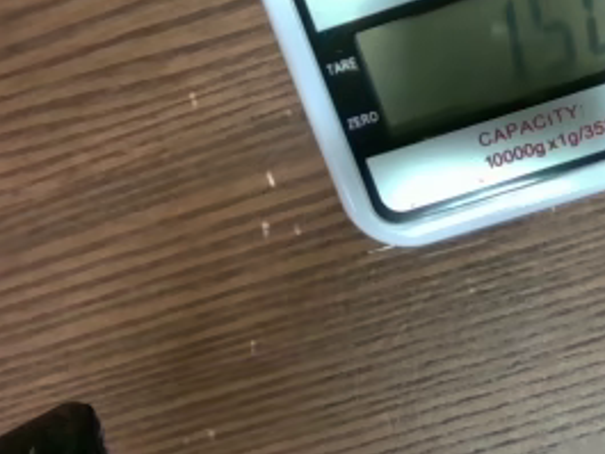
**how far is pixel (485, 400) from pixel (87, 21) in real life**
0.117 m

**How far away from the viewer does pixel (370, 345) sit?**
0.167 m

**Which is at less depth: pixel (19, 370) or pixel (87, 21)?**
Pixel (87, 21)

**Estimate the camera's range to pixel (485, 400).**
0.164 m

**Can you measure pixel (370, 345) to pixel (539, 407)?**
0.041 m

